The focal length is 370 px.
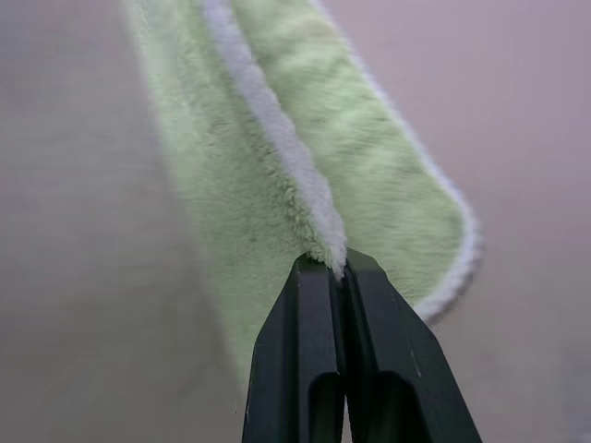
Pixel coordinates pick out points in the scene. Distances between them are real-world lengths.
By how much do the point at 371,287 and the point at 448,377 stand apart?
0.021 meters

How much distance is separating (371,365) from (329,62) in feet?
0.741

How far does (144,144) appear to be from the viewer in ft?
0.659

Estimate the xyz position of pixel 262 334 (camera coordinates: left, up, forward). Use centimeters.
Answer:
(0.5, -2.1, 6.6)

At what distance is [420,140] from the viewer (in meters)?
0.224

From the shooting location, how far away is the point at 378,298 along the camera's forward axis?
7.1cm

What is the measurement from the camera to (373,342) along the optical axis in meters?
0.062

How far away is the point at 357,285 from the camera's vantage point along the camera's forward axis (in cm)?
7.3

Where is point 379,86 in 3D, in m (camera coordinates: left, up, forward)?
(-0.059, 0.092, 0.245)

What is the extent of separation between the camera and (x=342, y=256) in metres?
0.083

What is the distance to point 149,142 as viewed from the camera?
202mm

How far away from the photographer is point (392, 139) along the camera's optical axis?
0.725 feet

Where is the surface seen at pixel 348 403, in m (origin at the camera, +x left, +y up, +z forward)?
(-0.011, -0.033, 0.067)

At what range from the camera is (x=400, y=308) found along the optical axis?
0.070 meters
